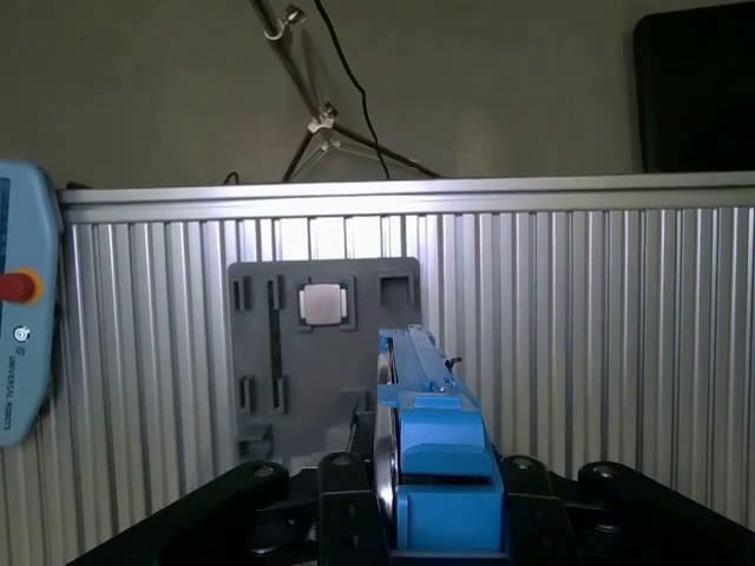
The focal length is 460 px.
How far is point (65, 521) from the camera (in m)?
0.52
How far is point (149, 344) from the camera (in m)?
0.51
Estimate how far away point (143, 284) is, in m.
0.51
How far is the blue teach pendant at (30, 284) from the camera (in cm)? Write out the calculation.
Actual size ≈ 27.9 cm
Opposite edges: (30, 164), (30, 432)
Apparent size = 432 - 164 = 268 px
Depth = focal length * actual size / apparent size = 460 * 27.9 / 268 = 47.9 cm
